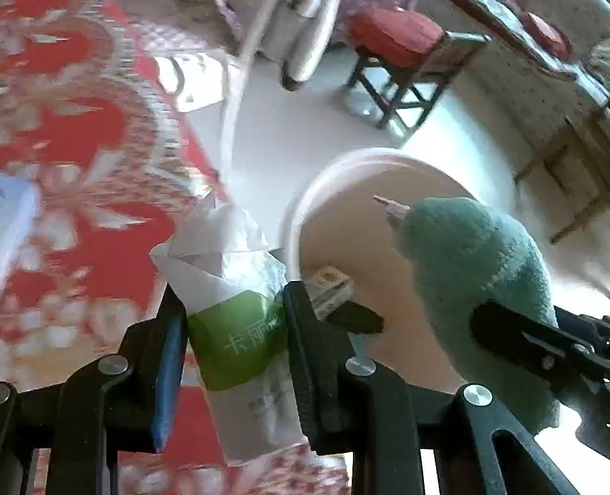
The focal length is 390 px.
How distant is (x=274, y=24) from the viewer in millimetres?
709

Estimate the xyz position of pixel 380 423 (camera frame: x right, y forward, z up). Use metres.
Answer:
(0.015, 0.069, -0.034)

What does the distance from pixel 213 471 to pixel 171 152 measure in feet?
0.676

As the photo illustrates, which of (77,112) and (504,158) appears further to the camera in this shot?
(504,158)

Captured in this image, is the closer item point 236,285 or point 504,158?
point 236,285

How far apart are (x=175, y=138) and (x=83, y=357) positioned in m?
0.165

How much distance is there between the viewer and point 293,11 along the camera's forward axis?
2.133 ft

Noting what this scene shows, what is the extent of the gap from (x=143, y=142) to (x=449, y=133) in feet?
5.542

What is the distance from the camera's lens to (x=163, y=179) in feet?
0.802

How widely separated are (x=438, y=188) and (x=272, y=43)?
0.545 meters

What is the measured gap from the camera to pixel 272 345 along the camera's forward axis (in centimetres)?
10.8

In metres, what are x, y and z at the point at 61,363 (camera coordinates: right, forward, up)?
(-0.127, 0.176, -0.067)

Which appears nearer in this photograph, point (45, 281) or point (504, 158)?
point (45, 281)

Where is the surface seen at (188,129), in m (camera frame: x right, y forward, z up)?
(-0.089, 0.285, 0.091)

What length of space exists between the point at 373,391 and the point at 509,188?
1852 millimetres

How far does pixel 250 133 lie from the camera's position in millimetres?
1263

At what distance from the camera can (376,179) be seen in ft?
1.371

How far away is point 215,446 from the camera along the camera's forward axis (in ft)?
0.618

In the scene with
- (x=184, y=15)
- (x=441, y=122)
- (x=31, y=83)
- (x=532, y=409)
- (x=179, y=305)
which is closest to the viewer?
(x=179, y=305)

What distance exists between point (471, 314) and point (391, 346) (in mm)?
430

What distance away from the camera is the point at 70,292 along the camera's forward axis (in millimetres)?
193

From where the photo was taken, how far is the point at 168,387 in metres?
0.079

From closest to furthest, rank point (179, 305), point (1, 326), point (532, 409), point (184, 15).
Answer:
point (179, 305)
point (532, 409)
point (1, 326)
point (184, 15)
